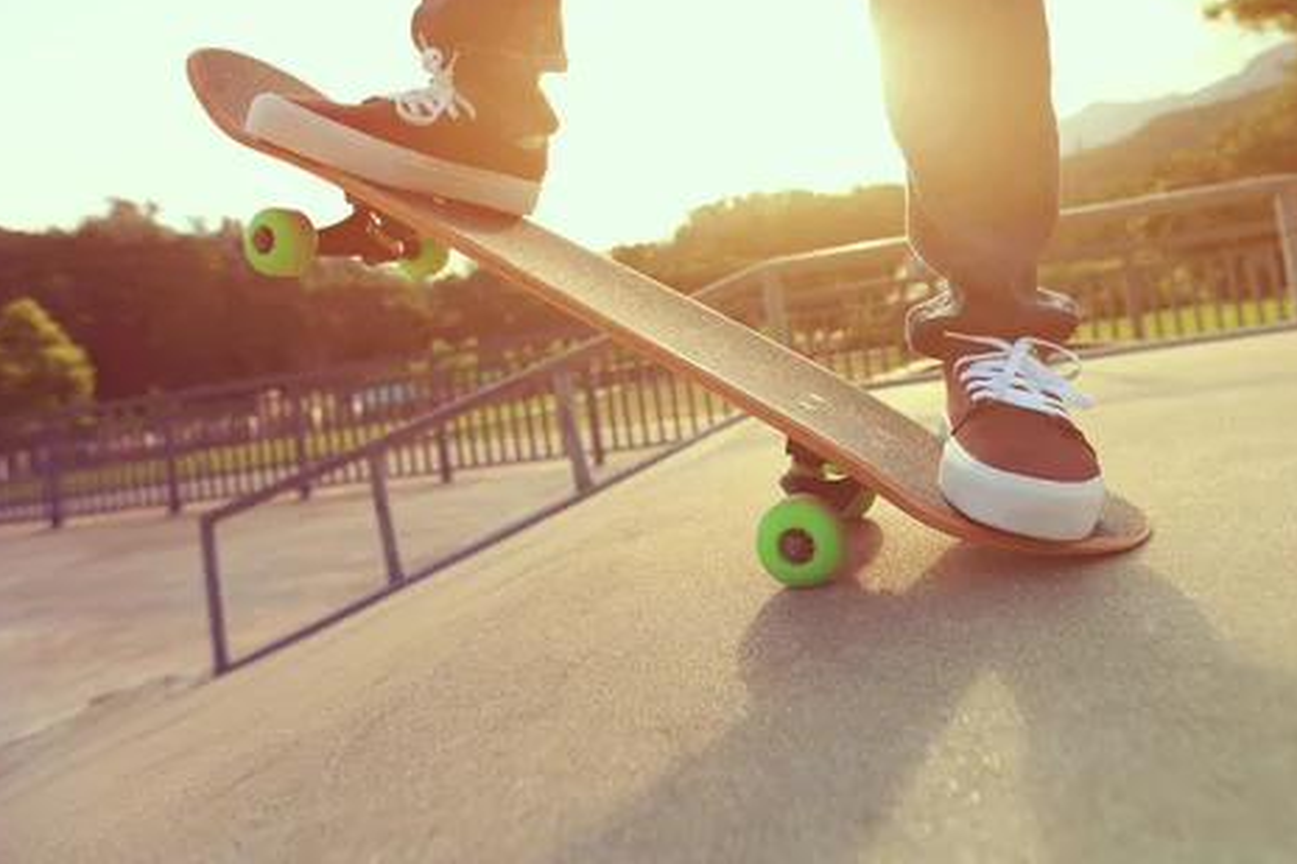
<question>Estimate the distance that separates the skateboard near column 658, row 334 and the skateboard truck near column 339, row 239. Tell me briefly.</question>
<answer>332 millimeters or so.</answer>
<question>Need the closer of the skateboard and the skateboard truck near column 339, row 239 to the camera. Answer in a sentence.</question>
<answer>The skateboard is closer.</answer>
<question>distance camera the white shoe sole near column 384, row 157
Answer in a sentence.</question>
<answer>It's about 877 millimeters away.</answer>
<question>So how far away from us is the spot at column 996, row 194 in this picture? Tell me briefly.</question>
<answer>About 709 millimeters from the camera.</answer>
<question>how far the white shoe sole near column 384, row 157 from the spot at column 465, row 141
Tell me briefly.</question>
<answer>Somewhere around 67 millimeters.</answer>
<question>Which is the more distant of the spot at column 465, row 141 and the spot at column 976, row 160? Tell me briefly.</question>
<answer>The spot at column 465, row 141, I'd say.</answer>
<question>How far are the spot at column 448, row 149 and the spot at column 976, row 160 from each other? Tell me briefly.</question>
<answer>About 431 millimeters.</answer>
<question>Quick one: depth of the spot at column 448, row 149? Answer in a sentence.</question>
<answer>The camera is 906 millimeters from the spot at column 448, row 149.</answer>
